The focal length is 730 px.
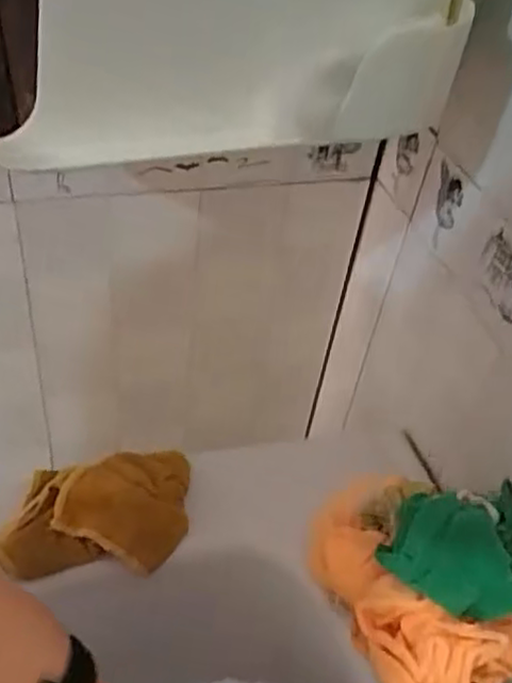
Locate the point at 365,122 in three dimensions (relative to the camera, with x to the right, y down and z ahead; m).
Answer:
(0.057, -0.114, 0.392)

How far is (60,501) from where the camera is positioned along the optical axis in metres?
0.515

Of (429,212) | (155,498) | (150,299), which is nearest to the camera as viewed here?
(155,498)

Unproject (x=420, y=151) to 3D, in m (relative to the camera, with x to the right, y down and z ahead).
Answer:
(0.125, -0.144, 0.573)

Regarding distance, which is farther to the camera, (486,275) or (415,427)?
(415,427)

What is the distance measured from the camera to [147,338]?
68.3 cm

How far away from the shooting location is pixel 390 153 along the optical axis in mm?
605

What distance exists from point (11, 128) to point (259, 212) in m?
0.281

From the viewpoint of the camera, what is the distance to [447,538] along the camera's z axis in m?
0.417

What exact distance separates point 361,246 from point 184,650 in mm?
380

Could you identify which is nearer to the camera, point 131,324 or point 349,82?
point 349,82

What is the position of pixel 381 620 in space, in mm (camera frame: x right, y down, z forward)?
(78, 175, 452)

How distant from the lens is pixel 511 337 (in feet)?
1.637

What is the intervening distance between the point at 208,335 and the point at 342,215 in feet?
0.535

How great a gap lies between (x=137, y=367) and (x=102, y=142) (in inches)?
13.96

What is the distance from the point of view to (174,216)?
601 mm

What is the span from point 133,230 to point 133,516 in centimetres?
23.4

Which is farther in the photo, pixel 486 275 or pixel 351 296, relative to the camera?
pixel 351 296

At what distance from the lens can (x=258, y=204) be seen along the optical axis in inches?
24.28

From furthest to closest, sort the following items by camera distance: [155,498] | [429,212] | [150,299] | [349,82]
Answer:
[150,299], [429,212], [155,498], [349,82]

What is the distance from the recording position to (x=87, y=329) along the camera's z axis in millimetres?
667

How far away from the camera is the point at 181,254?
62.8 centimetres

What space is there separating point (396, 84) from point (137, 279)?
1.034 feet
